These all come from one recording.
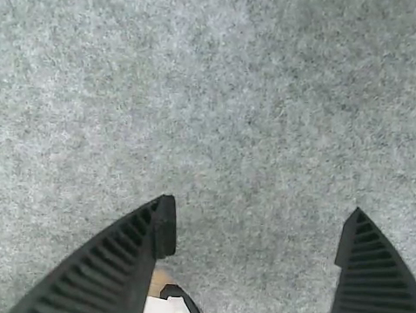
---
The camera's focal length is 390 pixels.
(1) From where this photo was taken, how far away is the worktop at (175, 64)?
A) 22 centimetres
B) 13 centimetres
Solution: A)
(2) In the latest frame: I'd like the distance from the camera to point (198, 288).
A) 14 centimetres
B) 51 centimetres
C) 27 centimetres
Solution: C)
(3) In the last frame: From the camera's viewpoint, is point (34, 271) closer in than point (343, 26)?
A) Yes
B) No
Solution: B)
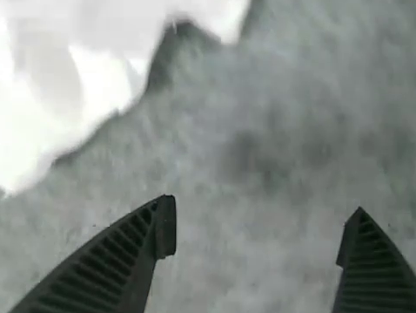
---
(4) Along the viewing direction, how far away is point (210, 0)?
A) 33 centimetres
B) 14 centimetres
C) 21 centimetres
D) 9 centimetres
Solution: B)
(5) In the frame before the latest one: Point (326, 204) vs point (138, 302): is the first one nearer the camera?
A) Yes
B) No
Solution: B)
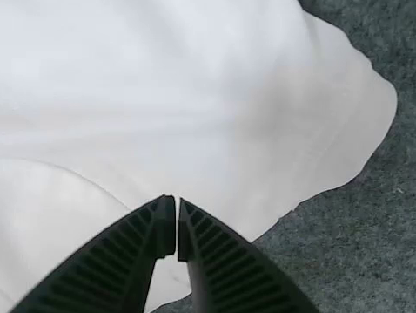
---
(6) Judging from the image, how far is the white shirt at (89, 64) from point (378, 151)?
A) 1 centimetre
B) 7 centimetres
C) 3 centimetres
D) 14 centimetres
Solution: D)
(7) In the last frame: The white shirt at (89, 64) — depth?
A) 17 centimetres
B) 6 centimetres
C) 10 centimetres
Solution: A)
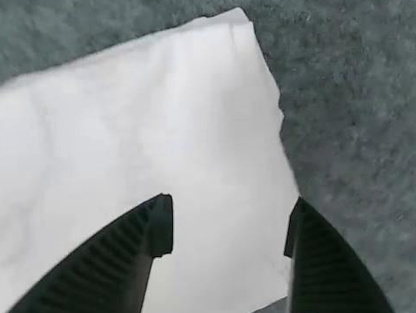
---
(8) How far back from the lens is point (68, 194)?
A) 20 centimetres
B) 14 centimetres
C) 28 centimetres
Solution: A)
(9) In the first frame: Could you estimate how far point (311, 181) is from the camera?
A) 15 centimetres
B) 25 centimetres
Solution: B)
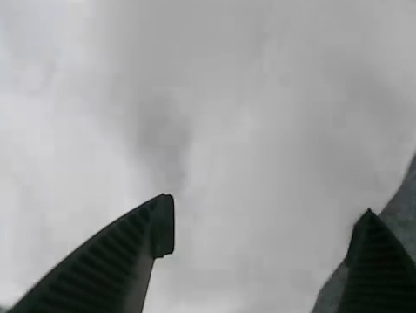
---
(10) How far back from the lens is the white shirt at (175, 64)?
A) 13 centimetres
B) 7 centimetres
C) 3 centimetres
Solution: A)
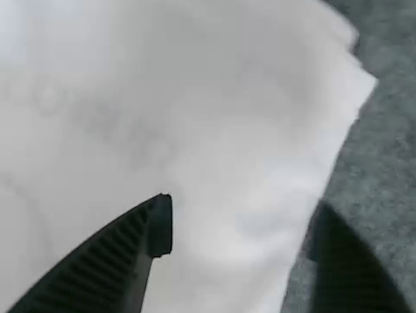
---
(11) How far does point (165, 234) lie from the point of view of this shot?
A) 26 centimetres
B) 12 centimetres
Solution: B)
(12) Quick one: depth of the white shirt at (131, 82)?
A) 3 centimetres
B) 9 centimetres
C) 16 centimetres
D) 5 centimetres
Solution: C)
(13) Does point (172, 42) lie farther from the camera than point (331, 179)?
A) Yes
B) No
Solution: B)
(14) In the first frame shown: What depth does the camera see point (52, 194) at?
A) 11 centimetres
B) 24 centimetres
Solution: B)
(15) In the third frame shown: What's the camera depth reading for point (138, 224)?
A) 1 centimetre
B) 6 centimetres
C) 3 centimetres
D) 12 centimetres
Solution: D)
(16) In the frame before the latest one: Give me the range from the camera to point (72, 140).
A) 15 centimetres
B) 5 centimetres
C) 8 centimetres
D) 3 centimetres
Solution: A)
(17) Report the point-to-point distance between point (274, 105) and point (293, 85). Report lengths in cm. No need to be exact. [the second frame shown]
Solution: 1 centimetre
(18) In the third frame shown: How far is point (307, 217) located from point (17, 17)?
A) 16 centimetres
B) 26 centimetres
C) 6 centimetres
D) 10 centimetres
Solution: A)
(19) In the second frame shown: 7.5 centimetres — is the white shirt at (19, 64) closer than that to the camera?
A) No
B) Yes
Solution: A)
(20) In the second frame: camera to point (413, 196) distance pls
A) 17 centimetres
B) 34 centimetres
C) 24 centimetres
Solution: A)
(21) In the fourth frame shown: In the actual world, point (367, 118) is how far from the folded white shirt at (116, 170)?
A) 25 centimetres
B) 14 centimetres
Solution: B)
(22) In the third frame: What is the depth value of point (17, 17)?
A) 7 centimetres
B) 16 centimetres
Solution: B)
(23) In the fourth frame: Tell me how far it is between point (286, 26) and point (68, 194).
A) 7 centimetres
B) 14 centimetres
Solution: B)
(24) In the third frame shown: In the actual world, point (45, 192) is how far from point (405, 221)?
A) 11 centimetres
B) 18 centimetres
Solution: B)
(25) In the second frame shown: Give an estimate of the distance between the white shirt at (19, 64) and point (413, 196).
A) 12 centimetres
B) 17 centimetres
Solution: B)
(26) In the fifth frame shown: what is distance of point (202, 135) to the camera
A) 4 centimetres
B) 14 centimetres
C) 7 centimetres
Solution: B)
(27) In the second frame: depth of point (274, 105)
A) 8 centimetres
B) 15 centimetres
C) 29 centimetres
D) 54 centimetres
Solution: B)
